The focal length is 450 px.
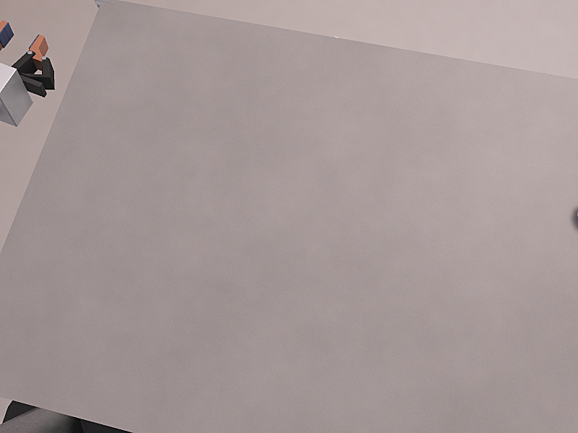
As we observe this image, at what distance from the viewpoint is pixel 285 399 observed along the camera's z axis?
0.765 feet

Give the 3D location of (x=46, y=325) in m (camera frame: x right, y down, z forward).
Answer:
(-0.134, 0.060, 0.248)

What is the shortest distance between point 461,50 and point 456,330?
6.332 ft

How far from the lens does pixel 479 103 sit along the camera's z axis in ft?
0.898

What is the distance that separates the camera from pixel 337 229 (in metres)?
0.256

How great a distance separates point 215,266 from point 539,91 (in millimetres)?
221

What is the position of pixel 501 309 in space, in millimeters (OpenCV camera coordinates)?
(113, 50, 241)

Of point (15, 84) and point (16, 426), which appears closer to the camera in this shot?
point (16, 426)

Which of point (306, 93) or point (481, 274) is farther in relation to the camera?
point (306, 93)

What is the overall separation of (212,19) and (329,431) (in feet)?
0.849

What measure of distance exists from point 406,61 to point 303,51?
0.066 meters

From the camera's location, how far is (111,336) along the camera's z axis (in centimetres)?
24.5

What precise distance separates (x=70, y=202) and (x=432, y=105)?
8.87 inches

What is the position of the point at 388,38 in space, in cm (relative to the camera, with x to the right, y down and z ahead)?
(42.4, -76.1, 192.3)

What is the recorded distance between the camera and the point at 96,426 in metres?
0.482

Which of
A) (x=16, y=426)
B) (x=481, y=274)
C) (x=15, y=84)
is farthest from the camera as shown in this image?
(x=15, y=84)

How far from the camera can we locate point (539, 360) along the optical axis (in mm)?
233

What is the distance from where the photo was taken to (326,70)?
284 mm

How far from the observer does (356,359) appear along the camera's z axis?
9.33 inches

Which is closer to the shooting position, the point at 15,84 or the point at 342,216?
the point at 342,216

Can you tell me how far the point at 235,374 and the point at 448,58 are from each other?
22.8 centimetres

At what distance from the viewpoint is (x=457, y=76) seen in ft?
0.916

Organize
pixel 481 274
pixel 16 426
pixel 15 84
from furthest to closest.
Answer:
pixel 15 84
pixel 16 426
pixel 481 274
